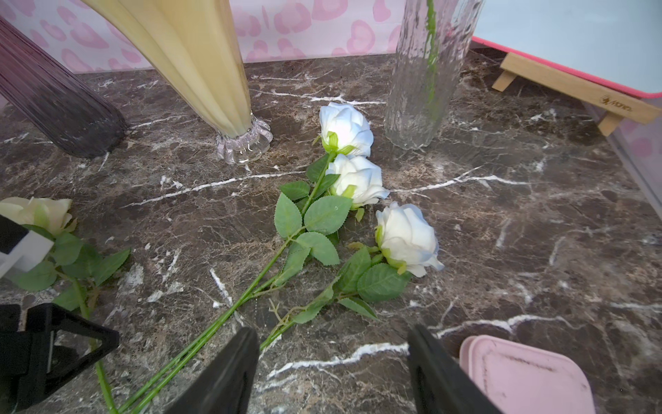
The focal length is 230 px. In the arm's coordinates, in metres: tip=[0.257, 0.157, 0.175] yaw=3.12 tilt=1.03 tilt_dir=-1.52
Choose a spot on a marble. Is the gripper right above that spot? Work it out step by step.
Marble: at (539, 212)
Where the gripper would land: (347, 355)
Gap right in the picture ~ 0.241 m
Gap up in the picture ~ 0.144 m
Picture right, in the arm's axes = (cos(yaw), sin(yaw)) = (cos(3.12), sin(3.12)) = (-1.000, 0.022)
Picture up, in the arm's axes = (-sin(yaw), cos(yaw)) = (-0.022, -1.000)
Move = gap right * picture right + gap up * picture up = 0.241 * (-1.000, 0.022) + 0.144 * (-0.022, -1.000) = (-0.244, -0.139) m
Target = tip + move = (0.257, 0.157) + (-0.244, -0.139) = (0.013, 0.018) m
Distance to move = sqrt((-0.244)**2 + (-0.139)**2) = 0.281 m
Lined up (within 0.02 m)? 0.281 >= 0.02, so no
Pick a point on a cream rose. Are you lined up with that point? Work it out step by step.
Cream rose: at (408, 243)
Where the gripper would land: (347, 355)
Gap right in the picture ~ 0.065 m
Gap up in the picture ~ 0.088 m
Picture right, in the arm's axes = (cos(yaw), sin(yaw)) = (cos(3.12), sin(3.12)) = (-1.000, 0.022)
Picture up, in the arm's axes = (-sin(yaw), cos(yaw)) = (-0.022, -1.000)
Move = gap right * picture right + gap up * picture up = 0.065 * (-1.000, 0.022) + 0.088 * (-0.022, -1.000) = (-0.067, -0.087) m
Target = tip + move = (0.257, 0.157) + (-0.067, -0.087) = (0.190, 0.070) m
Distance to move = sqrt((-0.067)**2 + (-0.087)**2) = 0.110 m
Lined up (within 0.02 m)? 0.110 >= 0.02, so no
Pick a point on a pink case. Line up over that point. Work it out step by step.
Pink case: at (529, 380)
Where the gripper would land: (347, 355)
Gap right in the picture ~ 0.148 m
Gap up in the picture ~ -0.016 m
Picture right, in the arm's axes = (cos(yaw), sin(yaw)) = (cos(3.12), sin(3.12)) = (-1.000, 0.022)
Picture up, in the arm's axes = (-sin(yaw), cos(yaw)) = (-0.022, -1.000)
Move = gap right * picture right + gap up * picture up = 0.148 * (-1.000, 0.022) + (-0.016) * (-0.022, -1.000) = (-0.148, 0.019) m
Target = tip + move = (0.257, 0.157) + (-0.148, 0.019) = (0.109, 0.176) m
Distance to move = sqrt((-0.148)**2 + 0.019**2) = 0.149 m
Lined up before the move (within 0.02 m)? 0.149 >= 0.02, so no
